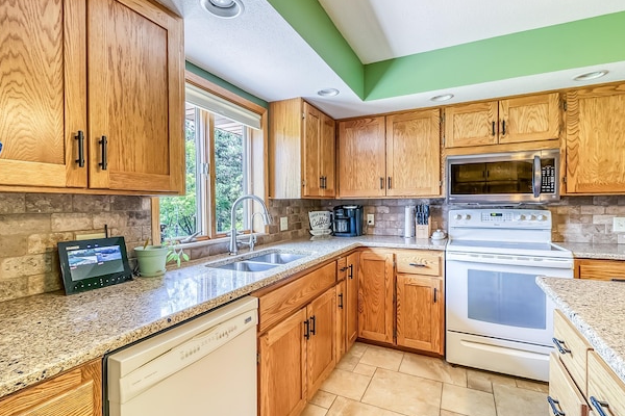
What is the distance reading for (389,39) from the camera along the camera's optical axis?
2.14 metres

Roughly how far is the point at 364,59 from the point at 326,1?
2.45 feet

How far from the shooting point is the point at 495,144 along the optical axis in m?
2.49

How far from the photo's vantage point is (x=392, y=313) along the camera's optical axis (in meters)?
2.58

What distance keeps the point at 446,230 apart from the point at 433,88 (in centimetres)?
130

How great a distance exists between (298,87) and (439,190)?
1.45m

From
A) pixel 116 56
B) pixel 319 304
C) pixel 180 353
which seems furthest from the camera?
pixel 319 304

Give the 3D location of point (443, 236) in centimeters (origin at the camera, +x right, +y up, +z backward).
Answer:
(115, -25, -276)

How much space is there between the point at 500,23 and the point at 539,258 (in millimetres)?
1540

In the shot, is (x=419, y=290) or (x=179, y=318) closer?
(x=179, y=318)

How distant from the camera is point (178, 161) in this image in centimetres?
142

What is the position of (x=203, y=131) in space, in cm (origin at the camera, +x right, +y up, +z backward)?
(-71, 50, -205)

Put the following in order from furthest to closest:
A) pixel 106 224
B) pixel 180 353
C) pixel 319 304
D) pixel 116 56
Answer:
pixel 319 304 > pixel 106 224 > pixel 116 56 > pixel 180 353

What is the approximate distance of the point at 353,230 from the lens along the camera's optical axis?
3032mm

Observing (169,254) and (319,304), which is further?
(319,304)

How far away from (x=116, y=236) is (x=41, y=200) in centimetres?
32

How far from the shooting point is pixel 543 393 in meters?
2.02

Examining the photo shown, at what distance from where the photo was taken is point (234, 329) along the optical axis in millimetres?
1214

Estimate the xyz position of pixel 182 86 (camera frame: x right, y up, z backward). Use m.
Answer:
(-0.59, 0.55, -1.43)

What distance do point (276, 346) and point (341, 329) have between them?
91cm

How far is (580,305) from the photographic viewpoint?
103 cm

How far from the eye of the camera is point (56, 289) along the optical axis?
4.00ft

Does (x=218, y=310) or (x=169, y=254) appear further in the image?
(x=169, y=254)
